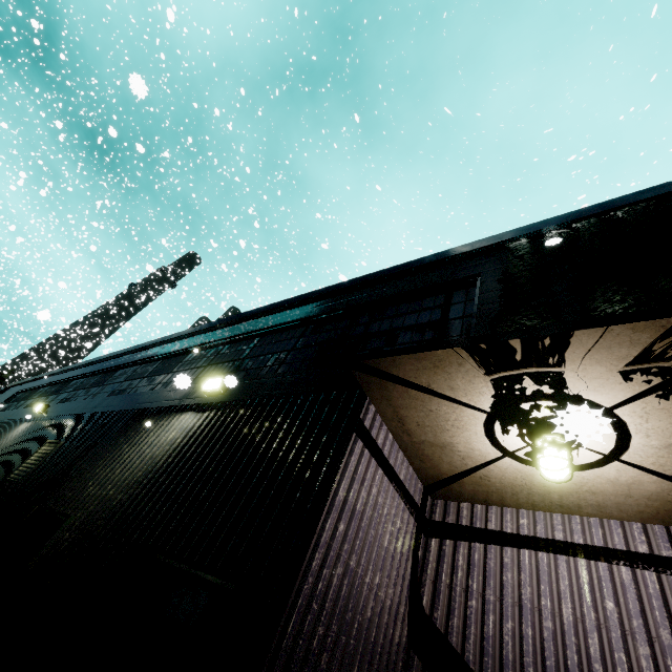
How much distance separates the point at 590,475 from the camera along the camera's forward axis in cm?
313

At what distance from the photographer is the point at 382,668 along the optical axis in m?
3.04

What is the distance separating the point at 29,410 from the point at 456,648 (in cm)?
1449

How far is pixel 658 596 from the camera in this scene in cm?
287

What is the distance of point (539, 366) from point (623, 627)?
7.85 feet

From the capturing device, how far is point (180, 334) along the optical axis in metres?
9.25

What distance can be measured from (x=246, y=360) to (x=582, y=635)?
556 cm

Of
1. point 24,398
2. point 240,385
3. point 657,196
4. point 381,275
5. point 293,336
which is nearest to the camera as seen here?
point 657,196

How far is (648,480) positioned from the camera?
2918mm

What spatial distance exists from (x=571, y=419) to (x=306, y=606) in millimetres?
2273

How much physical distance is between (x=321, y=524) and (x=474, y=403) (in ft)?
5.55

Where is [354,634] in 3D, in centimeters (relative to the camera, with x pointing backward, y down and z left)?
(-280, 249, -15)

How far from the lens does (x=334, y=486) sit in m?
2.90

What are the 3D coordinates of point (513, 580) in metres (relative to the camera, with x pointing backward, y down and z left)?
(-3.42, 2.49, -1.81)

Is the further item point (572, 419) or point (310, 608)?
point (310, 608)

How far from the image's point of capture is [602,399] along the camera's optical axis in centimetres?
257

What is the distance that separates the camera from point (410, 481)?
13.4 feet

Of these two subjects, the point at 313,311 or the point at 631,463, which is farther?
the point at 313,311

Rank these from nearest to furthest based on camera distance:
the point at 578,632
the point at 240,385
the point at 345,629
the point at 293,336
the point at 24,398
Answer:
1. the point at 345,629
2. the point at 578,632
3. the point at 240,385
4. the point at 293,336
5. the point at 24,398

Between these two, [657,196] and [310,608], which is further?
[657,196]

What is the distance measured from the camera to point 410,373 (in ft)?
10.3

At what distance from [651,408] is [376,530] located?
8.24 feet

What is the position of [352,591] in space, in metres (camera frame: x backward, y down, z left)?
(-2.86, 2.18, -0.14)
